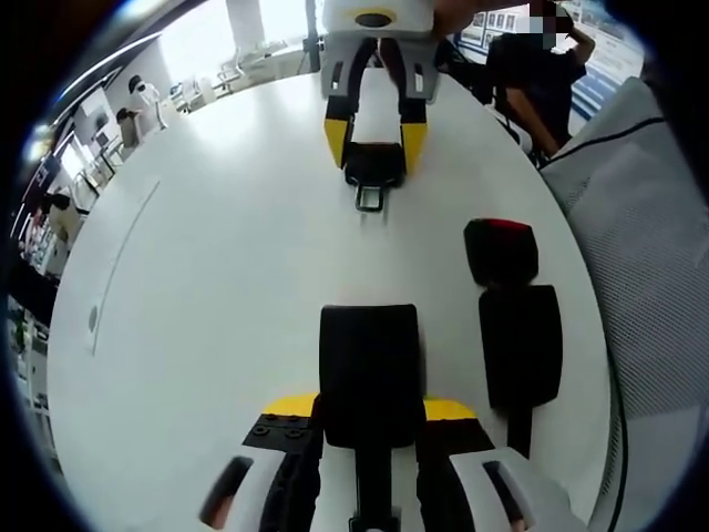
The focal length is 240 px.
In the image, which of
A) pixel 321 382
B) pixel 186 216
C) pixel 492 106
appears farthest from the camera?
pixel 492 106

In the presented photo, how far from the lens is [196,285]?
153 millimetres

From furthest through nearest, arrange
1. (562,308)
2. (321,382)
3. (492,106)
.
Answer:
(492,106) > (562,308) > (321,382)

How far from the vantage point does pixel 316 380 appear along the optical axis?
0.126 metres

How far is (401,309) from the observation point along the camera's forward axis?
0.351 ft

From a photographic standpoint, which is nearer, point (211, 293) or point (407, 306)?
point (407, 306)

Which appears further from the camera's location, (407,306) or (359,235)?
(359,235)

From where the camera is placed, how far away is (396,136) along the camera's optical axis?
22.7 cm

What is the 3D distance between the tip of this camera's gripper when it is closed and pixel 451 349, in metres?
0.054

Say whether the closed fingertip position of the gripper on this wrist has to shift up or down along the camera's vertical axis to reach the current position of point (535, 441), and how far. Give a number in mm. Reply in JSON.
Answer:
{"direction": "down", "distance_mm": 50}

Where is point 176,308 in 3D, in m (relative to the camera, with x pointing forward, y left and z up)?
(0.145, 0.154, -0.022)

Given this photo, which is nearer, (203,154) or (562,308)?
(562,308)

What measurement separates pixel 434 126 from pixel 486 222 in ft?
0.600

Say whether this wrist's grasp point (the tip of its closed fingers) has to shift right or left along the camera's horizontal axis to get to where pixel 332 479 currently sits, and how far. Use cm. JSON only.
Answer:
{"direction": "left", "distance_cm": 2.2}

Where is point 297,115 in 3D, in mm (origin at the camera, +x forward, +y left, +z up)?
(265, 98, 238)

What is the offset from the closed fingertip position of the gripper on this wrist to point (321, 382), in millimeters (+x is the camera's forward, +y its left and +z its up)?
(-19, 23, 13)

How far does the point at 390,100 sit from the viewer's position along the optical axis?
0.921ft

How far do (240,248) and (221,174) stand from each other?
129 mm

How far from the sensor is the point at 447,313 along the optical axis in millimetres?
142

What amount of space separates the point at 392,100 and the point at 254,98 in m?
0.300

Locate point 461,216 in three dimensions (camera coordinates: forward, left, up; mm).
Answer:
(175, -78, 53)

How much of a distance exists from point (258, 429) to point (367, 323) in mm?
66

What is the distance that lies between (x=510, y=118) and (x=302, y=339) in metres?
0.911

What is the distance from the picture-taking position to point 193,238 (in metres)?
0.175

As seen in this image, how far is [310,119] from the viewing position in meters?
0.256

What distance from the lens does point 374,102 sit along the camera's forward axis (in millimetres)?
276

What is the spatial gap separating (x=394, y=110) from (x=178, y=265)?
0.323 meters
